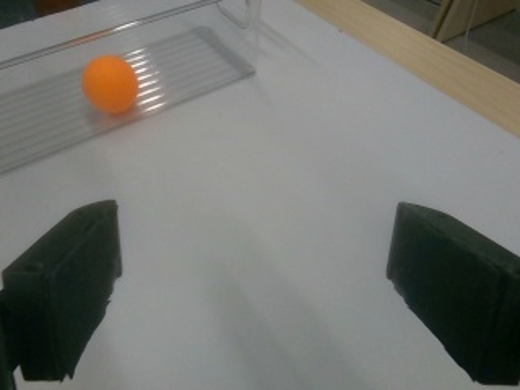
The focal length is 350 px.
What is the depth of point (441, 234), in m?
0.078
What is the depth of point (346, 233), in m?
0.210
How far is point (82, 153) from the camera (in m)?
0.253
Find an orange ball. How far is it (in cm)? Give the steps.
Location: (109, 77)
Opposite edges: (89, 63), (130, 104)
Size in pixels = sqrt((130 - 89)^2 + (104 - 63)^2) = 58 px
Real size: about 3.9 cm
Depth = focal length * real size / size in pixels = 350 * 3.9 / 58 = 23.5 cm
